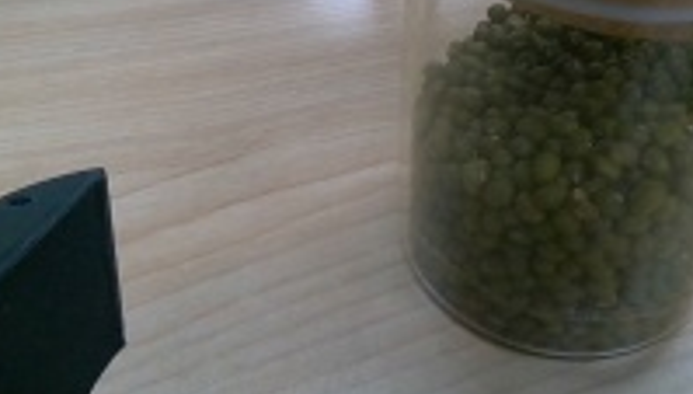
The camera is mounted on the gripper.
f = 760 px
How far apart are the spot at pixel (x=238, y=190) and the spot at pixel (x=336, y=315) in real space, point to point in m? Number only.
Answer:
0.040
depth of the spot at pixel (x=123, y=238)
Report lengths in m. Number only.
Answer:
0.164
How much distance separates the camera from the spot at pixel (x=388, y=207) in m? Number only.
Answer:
0.166
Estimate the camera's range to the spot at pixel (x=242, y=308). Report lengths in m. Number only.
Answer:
0.150
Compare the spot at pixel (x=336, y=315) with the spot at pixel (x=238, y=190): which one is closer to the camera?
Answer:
spot at pixel (x=336, y=315)
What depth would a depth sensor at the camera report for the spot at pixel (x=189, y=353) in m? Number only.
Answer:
0.144
